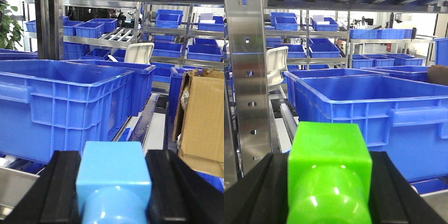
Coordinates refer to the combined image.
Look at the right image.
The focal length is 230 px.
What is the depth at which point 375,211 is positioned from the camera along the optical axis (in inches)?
3.11

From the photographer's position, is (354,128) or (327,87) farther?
(327,87)

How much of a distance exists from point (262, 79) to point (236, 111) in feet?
0.26

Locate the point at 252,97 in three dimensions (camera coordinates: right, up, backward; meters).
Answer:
(-0.121, 0.021, -0.328)

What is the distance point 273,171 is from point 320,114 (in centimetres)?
31.2

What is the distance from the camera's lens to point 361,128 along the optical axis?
0.39 meters

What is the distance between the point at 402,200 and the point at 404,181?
1.4 cm

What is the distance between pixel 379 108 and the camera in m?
0.38

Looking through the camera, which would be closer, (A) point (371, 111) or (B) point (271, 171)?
(B) point (271, 171)

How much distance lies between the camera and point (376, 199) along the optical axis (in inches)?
3.26

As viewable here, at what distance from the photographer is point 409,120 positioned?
1.267 feet

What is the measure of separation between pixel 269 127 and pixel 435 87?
417mm

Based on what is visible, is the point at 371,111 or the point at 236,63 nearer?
the point at 236,63

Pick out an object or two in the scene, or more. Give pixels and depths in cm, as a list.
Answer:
- big blue bin (388, 117): 38.6 cm
- green block (329, 154): 9.0 cm

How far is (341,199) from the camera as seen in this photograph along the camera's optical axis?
8.0 cm

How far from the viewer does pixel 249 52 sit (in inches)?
12.25

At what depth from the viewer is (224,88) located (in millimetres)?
348

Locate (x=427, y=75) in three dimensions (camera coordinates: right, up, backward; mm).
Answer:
(341, 136, -883)
